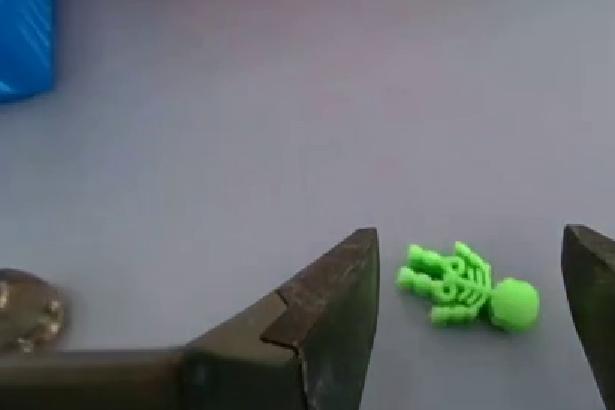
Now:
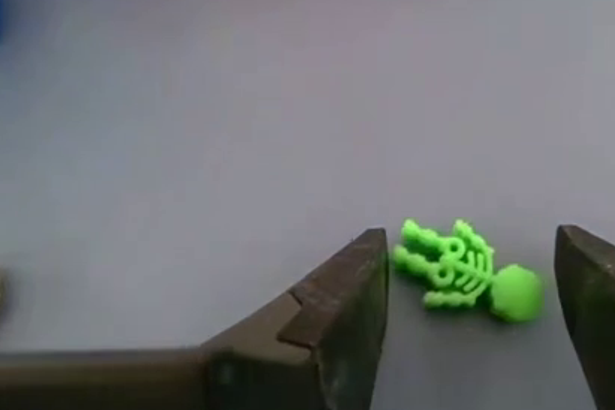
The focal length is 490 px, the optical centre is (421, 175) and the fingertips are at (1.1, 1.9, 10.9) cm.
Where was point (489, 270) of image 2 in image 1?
[488, 284]
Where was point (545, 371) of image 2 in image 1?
[544, 377]
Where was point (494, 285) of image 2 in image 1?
[493, 297]
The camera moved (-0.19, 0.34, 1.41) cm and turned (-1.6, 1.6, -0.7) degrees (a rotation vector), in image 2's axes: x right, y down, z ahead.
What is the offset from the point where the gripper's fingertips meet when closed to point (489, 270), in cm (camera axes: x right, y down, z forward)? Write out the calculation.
Same point in image 1: (488, 284)
Lens distortion: small
Without the rotation = (488, 284) rotated by (1.6, -1.6, 0.7) degrees = (473, 270)
Parallax in x = 473 - 489 = -16 px
Pixels from centre = 473 - 421 = 52 px
Depth = (focal length · move right - pixels from centre · move ahead) / parallax = (490 · (-0.19) - 52 · 1.41) / (-16) = (-93.1 - 73.32) / (-16) = -166.42 / (-16) = 10.4 cm
Right of the camera = (x - centre x) · depth / focal length = (489 - 421) · 10.4 / 490 = 1.4 cm
Down from the camera = (y - centre y) · depth / focal length = (270 - 175) · 10.4 / 490 = 2.0 cm
Offset = (right, down, depth) - fingertips = (1.4, 2.0, 10.4) - (1.1, 1.9, 10.9) = (0.3, 0.1, -0.5) cm
Between the fingers? yes
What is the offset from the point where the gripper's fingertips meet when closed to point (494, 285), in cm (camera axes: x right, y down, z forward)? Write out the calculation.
Same point in image 1: (493, 297)
Lens distortion: small
Without the rotation = (493, 297) rotated by (1.6, -1.6, 0.7) degrees = (477, 283)
Parallax in x = 477 - 494 = -17 px
Pixels from centre = 477 - 421 = 56 px
Depth = (focal length · move right - pixels from centre · move ahead) / parallax = (490 · (-0.19) - 56 · 1.41) / (-17) = (-93.1 - 78.96) / (-17) = -172.06 / (-17) = 10.1 cm
Right of the camera = (x - centre x) · depth / focal length = (494 - 421) · 10.1 / 490 = 1.5 cm
Down from the camera = (y - centre y) · depth / focal length = (285 - 175) · 10.1 / 490 = 2.3 cm
Offset = (right, down, depth) - fingertips = (1.5, 2.3, 10.1) - (1.1, 1.9, 10.9) = (0.4, 0.4, -0.8) cm
Between the fingers? yes
